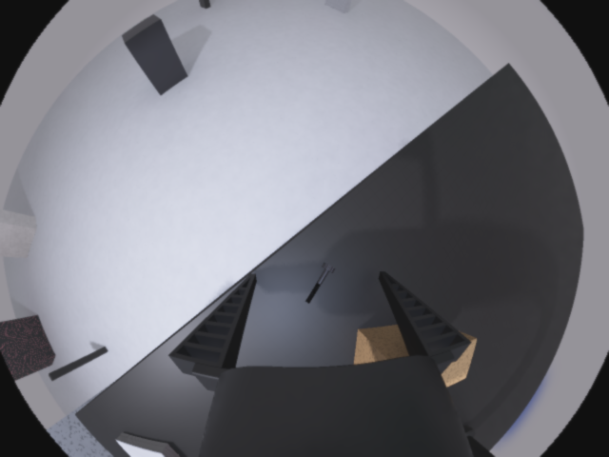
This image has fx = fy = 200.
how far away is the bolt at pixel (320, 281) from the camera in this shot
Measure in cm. Somewhere near 14.3 cm.
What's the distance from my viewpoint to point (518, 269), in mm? Approximately 174 mm.
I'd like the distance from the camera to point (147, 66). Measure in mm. Approximately 765 mm.
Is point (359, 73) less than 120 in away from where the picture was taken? yes
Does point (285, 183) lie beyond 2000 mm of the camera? no
